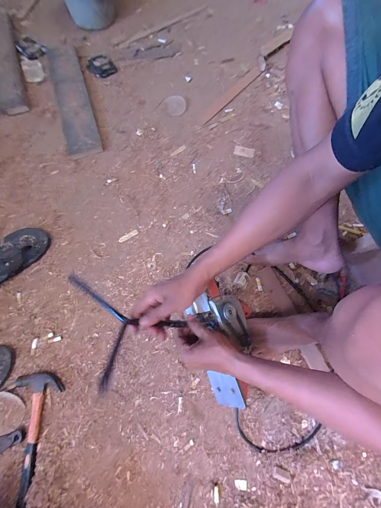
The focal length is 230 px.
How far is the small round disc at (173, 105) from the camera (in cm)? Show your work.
Edges: (163, 104), (186, 104)
Real size ≈ 8.4 cm
Size in pixels = 186 - 163 = 23 px
Depth = focal length · real size / size in pixels = 230 · 8.4 / 23 = 84.0 cm
